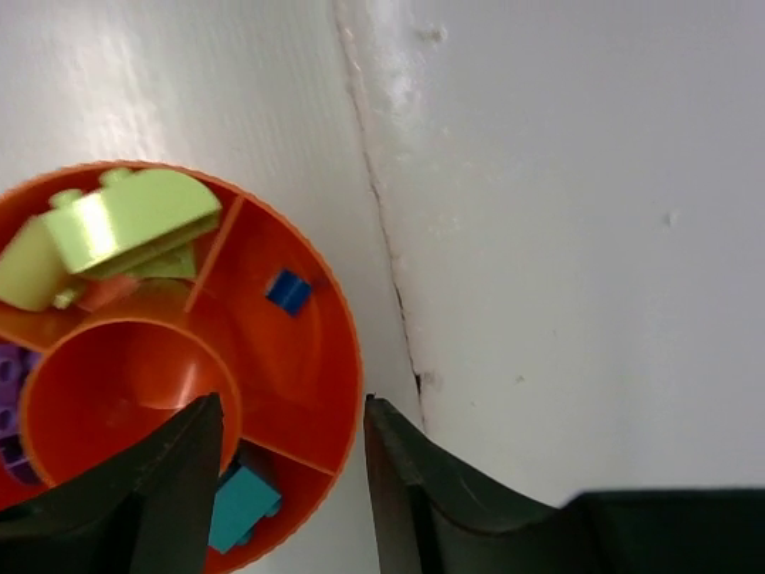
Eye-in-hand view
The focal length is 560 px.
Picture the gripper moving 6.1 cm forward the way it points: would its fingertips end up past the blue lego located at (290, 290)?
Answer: no
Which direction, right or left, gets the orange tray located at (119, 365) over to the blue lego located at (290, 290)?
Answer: right
